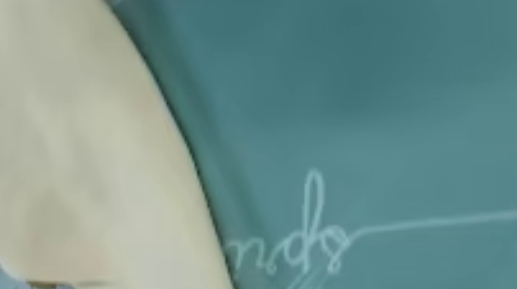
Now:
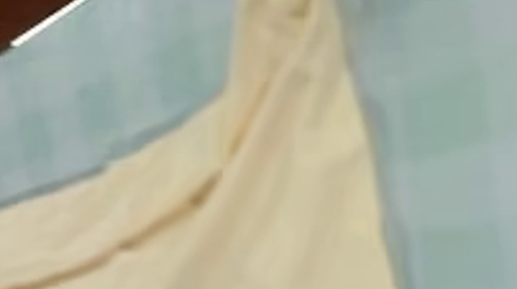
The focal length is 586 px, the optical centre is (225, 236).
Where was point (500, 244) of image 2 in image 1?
out of view
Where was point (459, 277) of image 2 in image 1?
out of view
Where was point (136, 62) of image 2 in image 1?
out of view
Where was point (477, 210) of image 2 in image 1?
out of view
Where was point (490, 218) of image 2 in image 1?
out of view
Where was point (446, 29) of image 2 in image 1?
out of view
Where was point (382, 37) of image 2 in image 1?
out of view
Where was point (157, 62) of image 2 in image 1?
out of view
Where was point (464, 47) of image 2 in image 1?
out of view
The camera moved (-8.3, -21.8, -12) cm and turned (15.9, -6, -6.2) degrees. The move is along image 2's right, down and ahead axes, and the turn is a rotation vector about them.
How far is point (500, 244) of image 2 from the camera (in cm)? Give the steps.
Match in image 1: out of view, so can't triangulate
Depth by eye ≈ 28.8 cm
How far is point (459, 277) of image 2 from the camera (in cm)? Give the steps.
Match in image 1: out of view, so can't triangulate
Depth by eye ≈ 30.4 cm
